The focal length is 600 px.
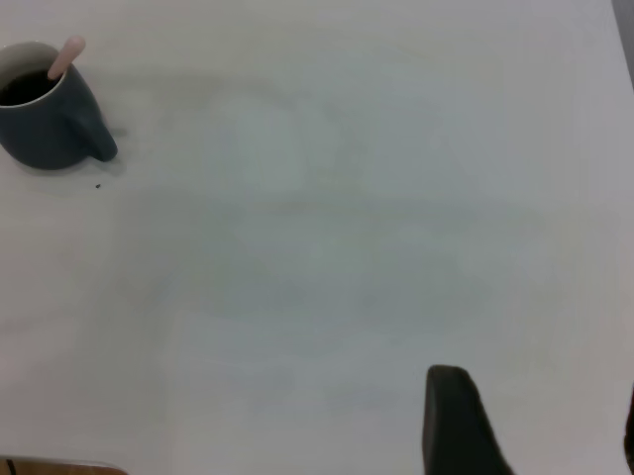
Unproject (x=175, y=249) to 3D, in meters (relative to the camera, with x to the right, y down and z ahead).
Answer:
(-0.118, 0.006, 0.526)

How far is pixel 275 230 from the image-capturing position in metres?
0.537

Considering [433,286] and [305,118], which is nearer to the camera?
[433,286]

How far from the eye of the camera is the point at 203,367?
47.5 cm

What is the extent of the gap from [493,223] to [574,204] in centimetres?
7.8

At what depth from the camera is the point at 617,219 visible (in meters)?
0.545

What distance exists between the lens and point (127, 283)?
1.673 ft

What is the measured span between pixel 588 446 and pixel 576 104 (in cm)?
33.8

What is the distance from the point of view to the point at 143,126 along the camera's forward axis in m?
0.592

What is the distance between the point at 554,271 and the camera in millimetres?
519

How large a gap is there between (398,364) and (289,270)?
12.1cm

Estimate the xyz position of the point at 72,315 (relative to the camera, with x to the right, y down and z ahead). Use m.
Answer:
(-0.195, 0.059, 0.496)

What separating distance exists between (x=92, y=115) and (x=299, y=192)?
0.197 m

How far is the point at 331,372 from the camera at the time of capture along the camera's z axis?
0.474 meters

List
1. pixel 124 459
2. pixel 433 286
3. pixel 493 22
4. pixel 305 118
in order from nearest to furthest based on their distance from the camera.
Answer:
pixel 124 459, pixel 433 286, pixel 305 118, pixel 493 22

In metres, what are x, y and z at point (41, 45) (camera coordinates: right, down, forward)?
(-0.238, -0.174, 0.534)

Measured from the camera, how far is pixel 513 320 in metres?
0.497

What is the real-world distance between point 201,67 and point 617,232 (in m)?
0.432

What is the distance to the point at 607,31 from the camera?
0.662m

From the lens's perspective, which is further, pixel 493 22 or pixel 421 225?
pixel 493 22

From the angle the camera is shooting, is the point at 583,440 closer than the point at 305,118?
Yes

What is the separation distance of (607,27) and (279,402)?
540 millimetres

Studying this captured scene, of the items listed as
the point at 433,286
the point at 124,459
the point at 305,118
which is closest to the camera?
the point at 124,459
